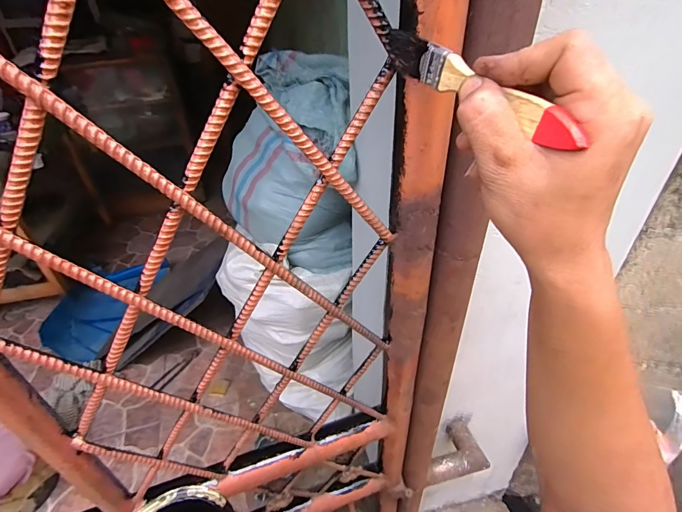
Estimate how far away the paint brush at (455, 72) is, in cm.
20.6
